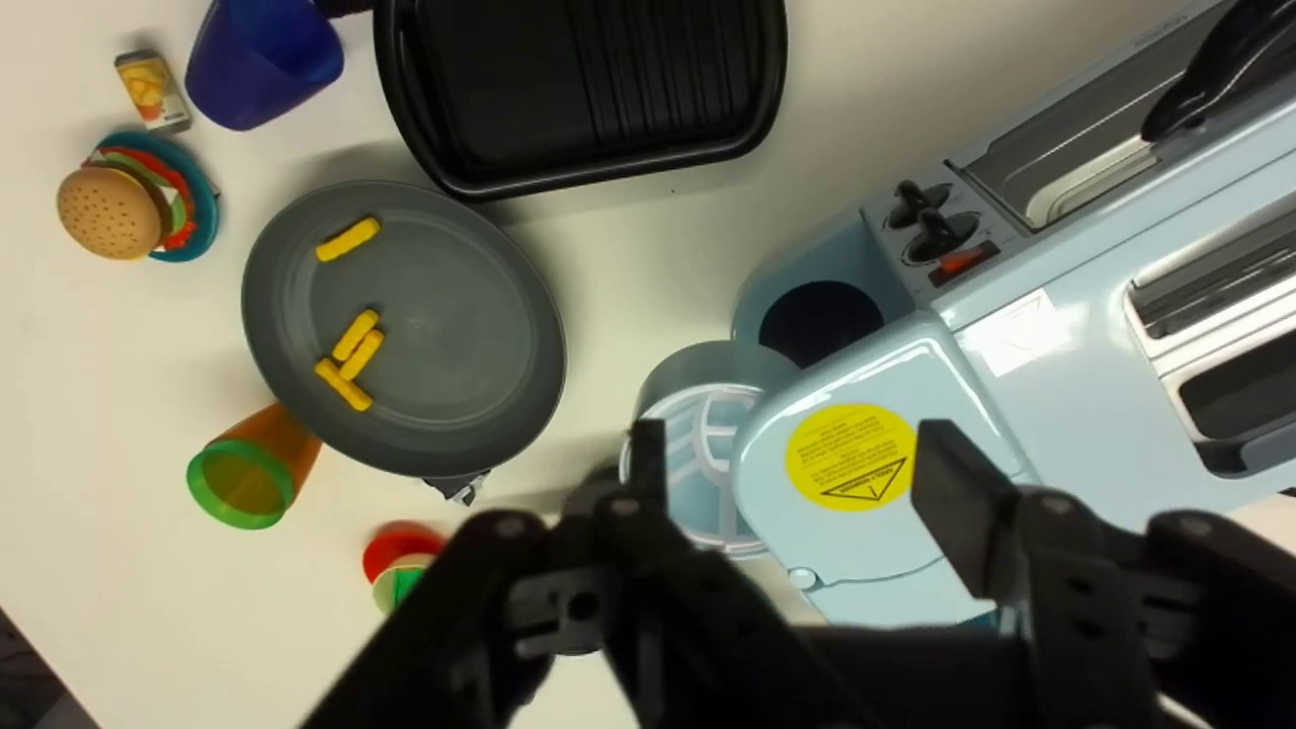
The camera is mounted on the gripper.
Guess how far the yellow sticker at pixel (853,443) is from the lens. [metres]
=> approximately 0.365 m
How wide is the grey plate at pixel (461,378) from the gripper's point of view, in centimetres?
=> approximately 25.9 cm
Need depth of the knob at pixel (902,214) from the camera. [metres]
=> approximately 0.450 m
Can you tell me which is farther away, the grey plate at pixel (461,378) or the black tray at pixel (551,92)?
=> the grey plate
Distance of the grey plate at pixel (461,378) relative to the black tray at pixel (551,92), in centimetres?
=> approximately 24.8 cm
